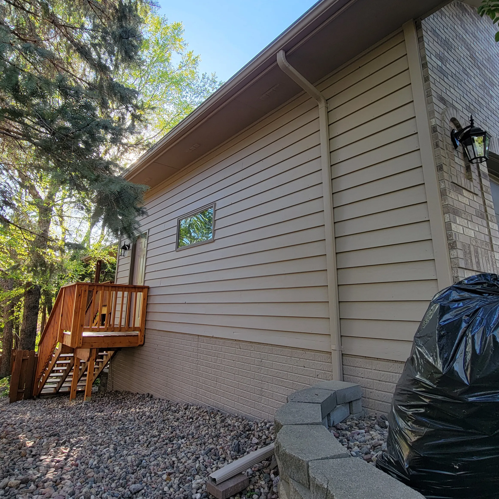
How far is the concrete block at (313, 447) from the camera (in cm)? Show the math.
Endpoints: (275, 455), (350, 455)
True size ≈ 35.5 cm
Size in pixels = 350 - 275 = 75 px
Focal length ≈ 360 px
Depth = focal length × true size / size in pixels = 360 × 35.5 / 75 = 170.4 cm
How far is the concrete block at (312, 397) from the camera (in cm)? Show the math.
Endpoints: (294, 392), (333, 409)
True size ≈ 30.0 cm
Size in pixels = √((333 - 294)² + (409 - 392)²) = 43 px
Depth = focal length × true size / size in pixels = 360 × 30.0 / 43 = 251.2 cm
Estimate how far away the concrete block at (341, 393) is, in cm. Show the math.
Endpoints: (313, 385), (361, 389)
True size ≈ 38.0 cm
Size in pixels = √((361 - 313)² + (389 - 385)²) = 48 px
Depth = focal length × true size / size in pixels = 360 × 38.0 / 48 = 285.0 cm
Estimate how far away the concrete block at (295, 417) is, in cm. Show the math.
Endpoints: (274, 418), (321, 410)
True size ≈ 28.5 cm
Size in pixels = √((321 - 274)² + (418 - 410)²) = 48 px
Depth = focal length × true size / size in pixels = 360 × 28.5 / 48 = 213.8 cm
